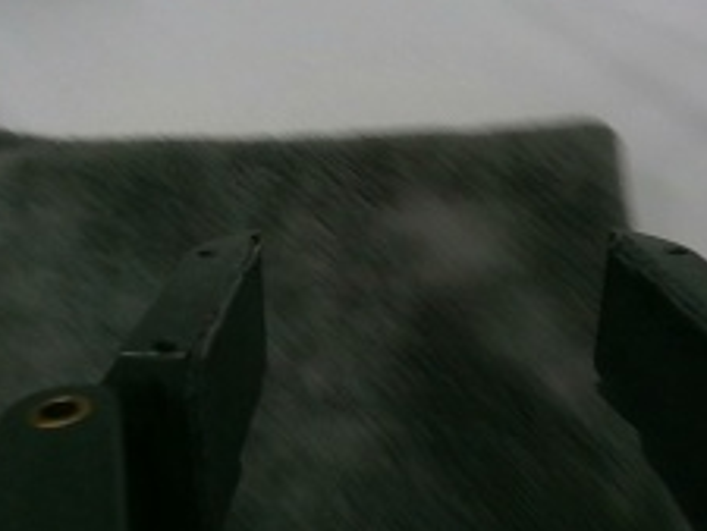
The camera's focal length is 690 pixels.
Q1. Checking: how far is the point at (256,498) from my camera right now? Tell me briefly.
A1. The point at (256,498) sits 12.5 centimetres from the camera.

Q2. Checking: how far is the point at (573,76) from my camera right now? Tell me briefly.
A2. The point at (573,76) sits 21.1 centimetres from the camera.

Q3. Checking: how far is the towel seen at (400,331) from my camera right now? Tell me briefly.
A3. The towel seen at (400,331) sits 15.4 centimetres from the camera.

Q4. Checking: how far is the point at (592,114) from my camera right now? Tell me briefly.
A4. The point at (592,114) sits 20.2 centimetres from the camera.

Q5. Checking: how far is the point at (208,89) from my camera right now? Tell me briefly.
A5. The point at (208,89) sits 22.2 centimetres from the camera.

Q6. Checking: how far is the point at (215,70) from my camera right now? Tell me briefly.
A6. The point at (215,70) sits 22.6 centimetres from the camera.

